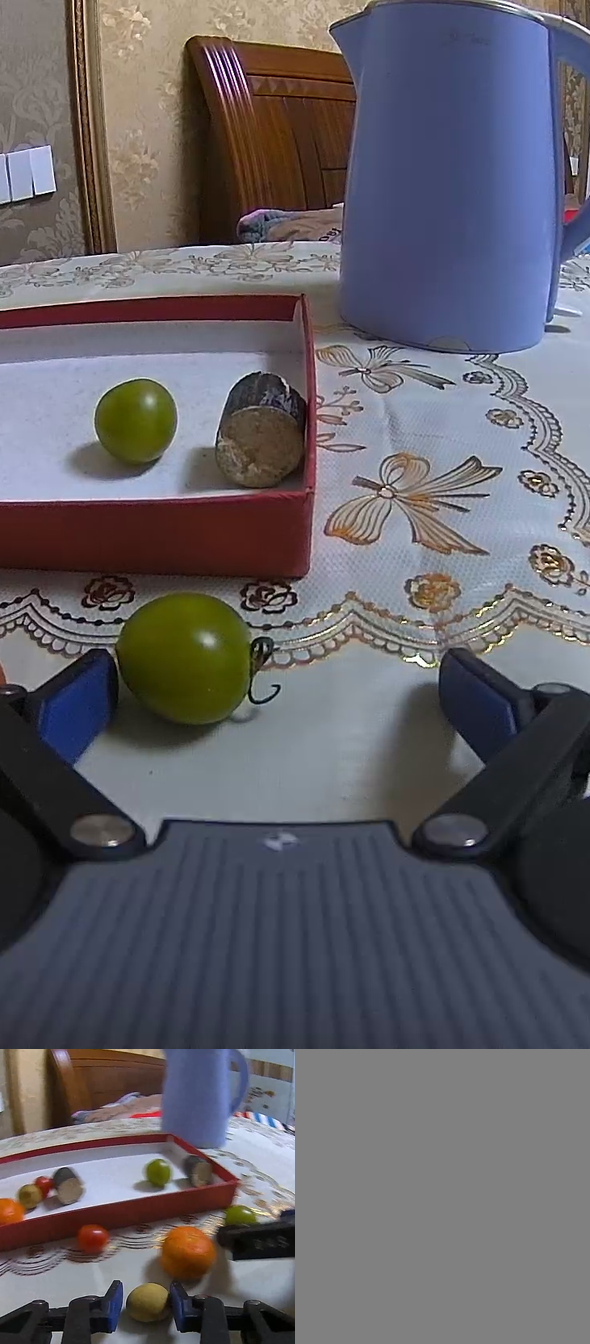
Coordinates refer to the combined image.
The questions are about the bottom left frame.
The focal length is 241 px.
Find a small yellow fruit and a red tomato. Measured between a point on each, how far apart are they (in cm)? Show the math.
Small yellow fruit: pixel (148, 1302), depth ≈ 13.6 cm
Red tomato: pixel (92, 1237), depth ≈ 19.8 cm
Gap in the image plane ≈ 5.8 cm
Depth gap = 19.8 - 13.6 = 6.2 cm
Straight-line distance = √(gap in the image plane² + depth gap²) = √(5.8² + 6.2²) = 8.5 cm
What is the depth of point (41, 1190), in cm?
26.9
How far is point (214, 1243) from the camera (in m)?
0.221
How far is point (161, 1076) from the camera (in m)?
2.001
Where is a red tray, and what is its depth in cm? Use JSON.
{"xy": [98, 1220], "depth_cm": 21.9}
